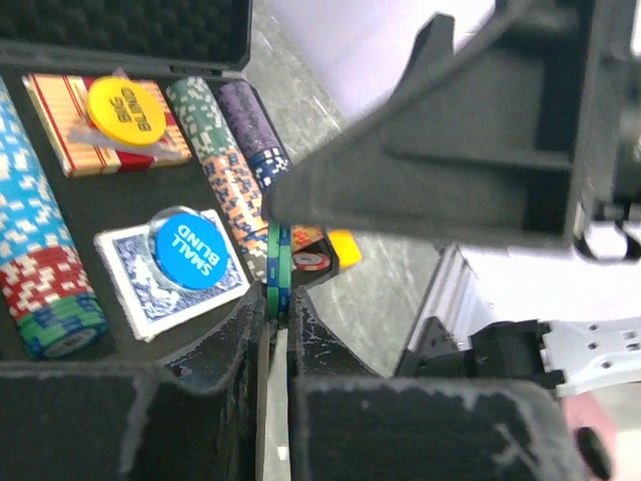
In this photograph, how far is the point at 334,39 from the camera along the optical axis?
2.135ft

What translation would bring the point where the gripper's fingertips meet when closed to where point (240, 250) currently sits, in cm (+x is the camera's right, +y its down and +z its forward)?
(-4.8, -1.1, 17.7)

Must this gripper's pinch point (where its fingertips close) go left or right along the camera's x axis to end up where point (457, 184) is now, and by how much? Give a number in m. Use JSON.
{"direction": "right", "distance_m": 0.052}

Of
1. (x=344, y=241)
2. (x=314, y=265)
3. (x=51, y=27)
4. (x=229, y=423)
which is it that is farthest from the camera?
(x=344, y=241)

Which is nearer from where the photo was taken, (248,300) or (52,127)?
(248,300)

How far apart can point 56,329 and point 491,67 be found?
214 mm

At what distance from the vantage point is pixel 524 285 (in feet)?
2.386

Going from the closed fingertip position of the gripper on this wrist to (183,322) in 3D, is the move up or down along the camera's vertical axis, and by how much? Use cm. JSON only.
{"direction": "down", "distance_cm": 3.3}

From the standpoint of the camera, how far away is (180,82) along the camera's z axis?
0.334 metres

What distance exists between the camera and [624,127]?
0.146 m

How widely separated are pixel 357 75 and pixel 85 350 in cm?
56.8

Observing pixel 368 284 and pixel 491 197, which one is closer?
pixel 491 197

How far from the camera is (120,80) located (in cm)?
27.6

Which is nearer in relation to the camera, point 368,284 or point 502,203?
point 502,203

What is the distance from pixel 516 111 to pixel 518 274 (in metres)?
0.661

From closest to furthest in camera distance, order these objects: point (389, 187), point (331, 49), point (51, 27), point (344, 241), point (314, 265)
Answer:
point (389, 187) → point (51, 27) → point (314, 265) → point (344, 241) → point (331, 49)

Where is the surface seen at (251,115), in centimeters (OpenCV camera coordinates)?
(-6.0, -10.9, 37.6)

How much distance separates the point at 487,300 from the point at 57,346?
68.8 centimetres

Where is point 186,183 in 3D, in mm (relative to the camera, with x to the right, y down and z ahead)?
(-98, -41, 313)

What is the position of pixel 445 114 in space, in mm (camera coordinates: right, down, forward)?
(35, -35, 123)

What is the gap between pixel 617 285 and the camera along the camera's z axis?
663 millimetres

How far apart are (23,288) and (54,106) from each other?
0.384 ft

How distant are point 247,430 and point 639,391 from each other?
866 mm

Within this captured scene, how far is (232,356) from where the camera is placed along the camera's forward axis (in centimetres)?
8.4

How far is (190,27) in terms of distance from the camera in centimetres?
37.3

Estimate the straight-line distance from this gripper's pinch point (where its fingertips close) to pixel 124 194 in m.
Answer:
0.175

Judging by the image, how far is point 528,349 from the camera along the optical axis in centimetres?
42.0
